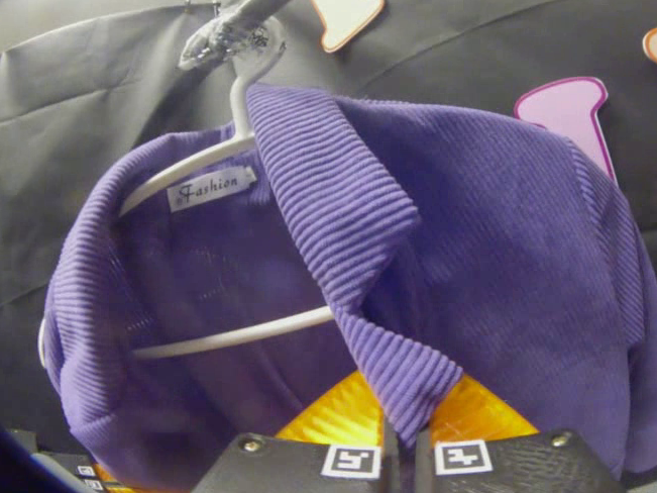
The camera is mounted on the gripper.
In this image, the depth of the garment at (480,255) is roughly 5.3 inches.
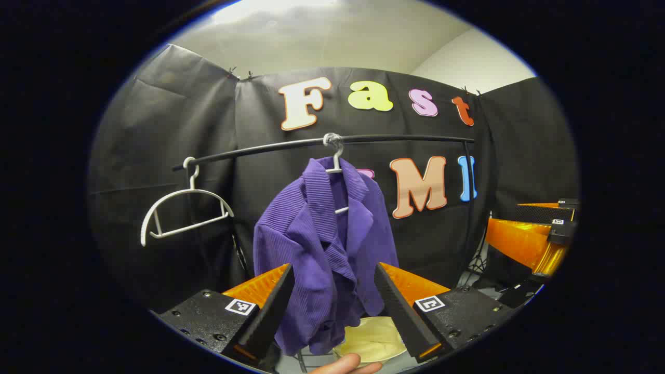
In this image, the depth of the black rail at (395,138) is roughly 14.2 inches.
